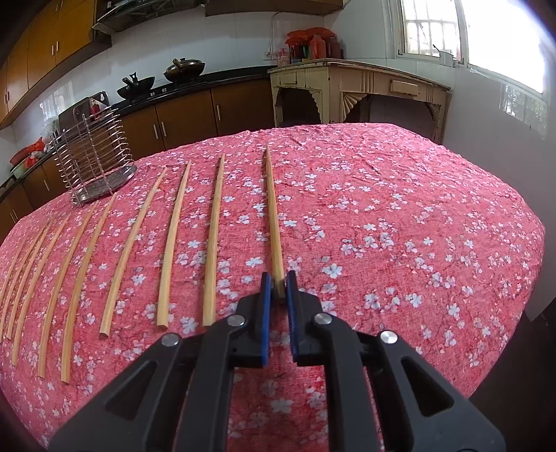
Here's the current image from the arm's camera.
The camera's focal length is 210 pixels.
Estimate depth: the spot at pixel (217,252).
15.2 cm

The spot at pixel (261,75) and the spot at pixel (228,211): which one is nearer to the camera?
the spot at pixel (228,211)

depth of the spot at pixel (368,147)
31.6 cm

